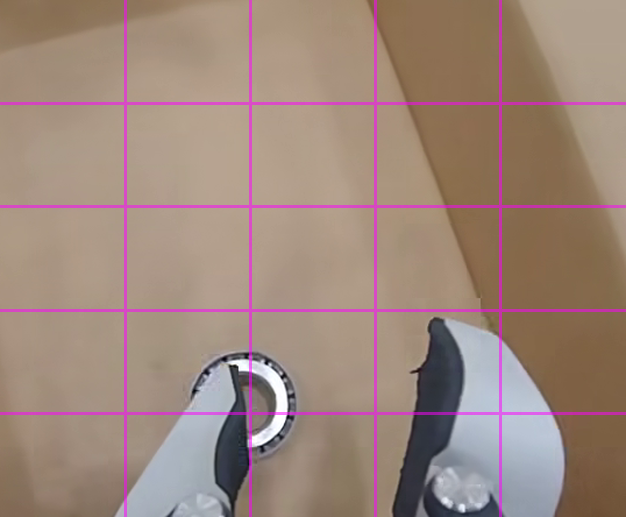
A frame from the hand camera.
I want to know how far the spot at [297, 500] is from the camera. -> 18.2 cm
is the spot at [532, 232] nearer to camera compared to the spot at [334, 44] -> yes
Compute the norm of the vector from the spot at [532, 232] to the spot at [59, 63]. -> 19.2 cm
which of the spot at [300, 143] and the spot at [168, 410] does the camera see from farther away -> the spot at [300, 143]
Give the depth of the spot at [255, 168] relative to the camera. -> 22.6 cm
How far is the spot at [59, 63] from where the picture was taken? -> 23.6 cm
